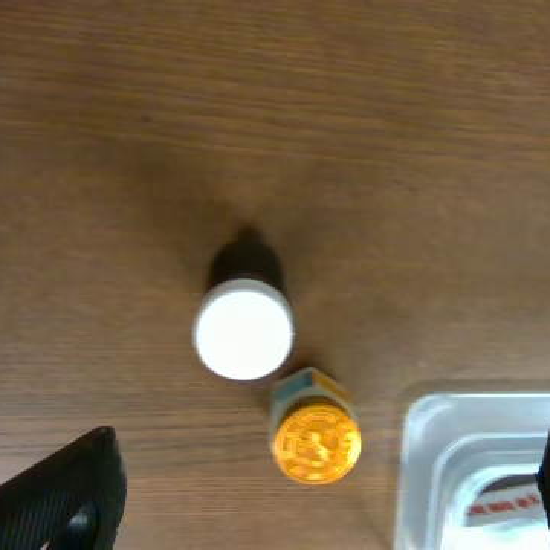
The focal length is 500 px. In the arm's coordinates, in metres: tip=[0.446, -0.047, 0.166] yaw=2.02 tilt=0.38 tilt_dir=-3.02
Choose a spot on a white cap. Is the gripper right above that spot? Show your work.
White cap: at (242, 327)
Going straight down, the gripper lands at: (293, 307)
Gap right in the picture ~ -0.020 m
Gap up in the picture ~ 0.011 m (measured in the arm's xy plane; from this camera angle, the point appears below the landing spot)
Picture right, in the arm's axes = (cos(yaw), sin(yaw)) = (cos(2.02), sin(2.02)) = (-0.434, 0.901)
Picture up, in the arm's axes = (-sin(yaw), cos(yaw)) = (-0.901, -0.434)
Move = gap right * picture right + gap up * picture up = -0.020 * (-0.434, 0.901) + 0.011 * (-0.901, -0.434) = (-0.001, -0.023) m
Target = tip + move = (0.446, -0.047) + (-0.001, -0.023) = (0.445, -0.070) m
Length of the move = sqrt((-0.001)**2 + (-0.023)**2) = 0.023 m
Lined up (within 0.02 m)? 0.023 >= 0.02, so no
